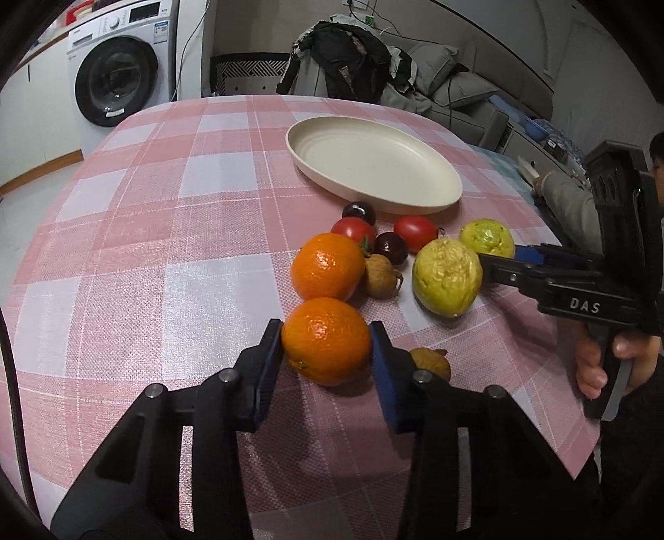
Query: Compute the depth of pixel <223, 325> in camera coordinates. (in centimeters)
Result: 13.1
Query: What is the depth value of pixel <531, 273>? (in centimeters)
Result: 12.5
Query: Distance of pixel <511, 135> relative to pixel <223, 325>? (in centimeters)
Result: 165.3
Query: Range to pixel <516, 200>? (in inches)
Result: 13.2
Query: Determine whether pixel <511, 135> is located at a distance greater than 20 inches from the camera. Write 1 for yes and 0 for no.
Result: 1
